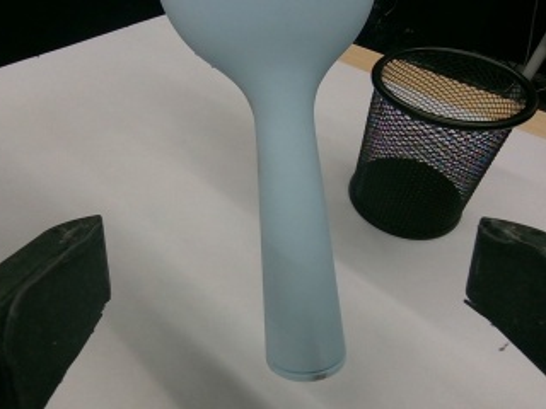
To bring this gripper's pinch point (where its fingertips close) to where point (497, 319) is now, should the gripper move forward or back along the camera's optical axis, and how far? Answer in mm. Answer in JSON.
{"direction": "back", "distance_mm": 31}

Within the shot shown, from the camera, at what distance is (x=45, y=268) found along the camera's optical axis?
0.193 feet

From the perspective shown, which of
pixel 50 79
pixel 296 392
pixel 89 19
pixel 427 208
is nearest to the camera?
pixel 296 392

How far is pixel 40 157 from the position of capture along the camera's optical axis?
0.30m

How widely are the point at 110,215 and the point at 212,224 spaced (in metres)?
0.07

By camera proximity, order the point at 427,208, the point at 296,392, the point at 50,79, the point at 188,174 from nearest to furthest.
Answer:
the point at 296,392 < the point at 427,208 < the point at 188,174 < the point at 50,79

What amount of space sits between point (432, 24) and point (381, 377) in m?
1.62

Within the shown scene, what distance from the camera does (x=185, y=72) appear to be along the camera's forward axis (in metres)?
0.41

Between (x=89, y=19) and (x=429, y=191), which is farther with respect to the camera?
(x=89, y=19)

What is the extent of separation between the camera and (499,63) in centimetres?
22.6

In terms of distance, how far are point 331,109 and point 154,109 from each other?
17.2 centimetres

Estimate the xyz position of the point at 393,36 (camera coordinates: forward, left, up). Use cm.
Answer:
(174.5, -55.7, 78.1)

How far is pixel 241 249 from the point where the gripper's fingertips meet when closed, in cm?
13.6

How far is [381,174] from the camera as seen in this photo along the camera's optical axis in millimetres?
239

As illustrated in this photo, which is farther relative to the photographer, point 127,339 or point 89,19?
point 89,19

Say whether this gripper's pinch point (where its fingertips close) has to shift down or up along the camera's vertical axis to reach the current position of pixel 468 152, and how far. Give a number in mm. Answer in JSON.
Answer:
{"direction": "up", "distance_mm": 34}

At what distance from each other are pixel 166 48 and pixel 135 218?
0.28 m

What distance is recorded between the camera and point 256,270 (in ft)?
0.77

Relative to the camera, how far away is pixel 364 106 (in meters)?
0.37

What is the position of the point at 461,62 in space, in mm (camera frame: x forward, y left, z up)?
(237, -118, 89)

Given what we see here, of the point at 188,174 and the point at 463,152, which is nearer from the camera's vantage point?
the point at 463,152

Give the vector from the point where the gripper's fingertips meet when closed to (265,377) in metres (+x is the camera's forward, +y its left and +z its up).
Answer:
(0.078, 0.007, -0.083)

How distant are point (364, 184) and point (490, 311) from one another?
0.584 ft

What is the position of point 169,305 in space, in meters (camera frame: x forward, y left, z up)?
(0.214, 0.061, -0.060)

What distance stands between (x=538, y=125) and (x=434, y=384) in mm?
336

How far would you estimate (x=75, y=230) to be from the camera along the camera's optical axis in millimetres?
73

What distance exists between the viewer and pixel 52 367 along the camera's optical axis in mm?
61
